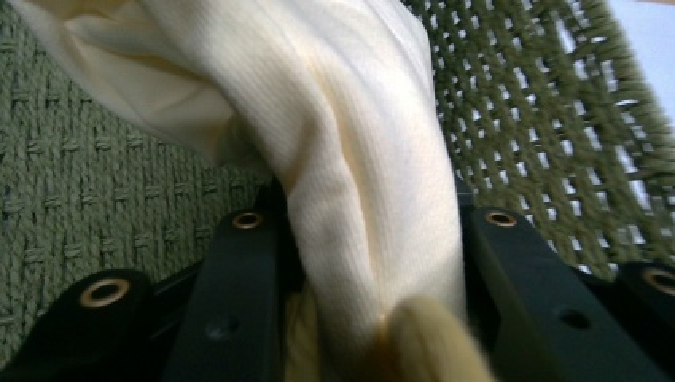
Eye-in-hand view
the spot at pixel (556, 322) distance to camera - 5.2 cm
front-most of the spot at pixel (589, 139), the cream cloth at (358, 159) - the cream cloth at (358, 159)
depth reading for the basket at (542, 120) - 14.7 cm
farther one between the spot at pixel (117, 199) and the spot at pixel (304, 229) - the spot at pixel (117, 199)
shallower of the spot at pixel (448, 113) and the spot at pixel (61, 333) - the spot at pixel (61, 333)
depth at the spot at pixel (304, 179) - 6.7 cm
